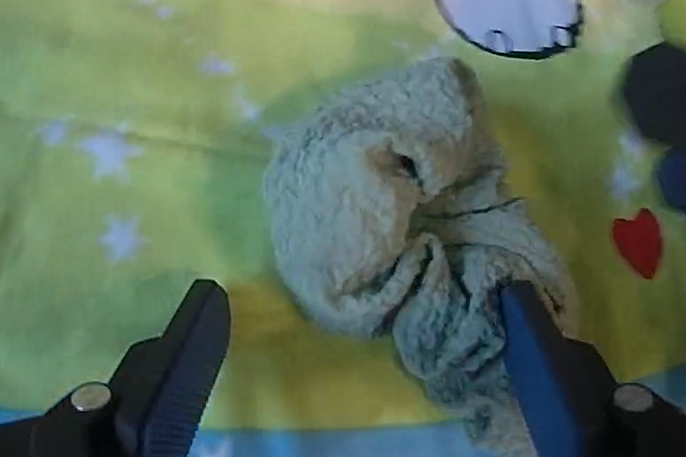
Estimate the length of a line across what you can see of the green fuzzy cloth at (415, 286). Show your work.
Physical size ~ 5.7 cm
Edge pixels: (324, 329), (539, 230)
Size in pixels = sqrt((539 - 324)**2 + (329 - 230)**2) = 237 px
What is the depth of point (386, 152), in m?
0.12
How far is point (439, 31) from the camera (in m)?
0.18
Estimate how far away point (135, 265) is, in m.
0.12
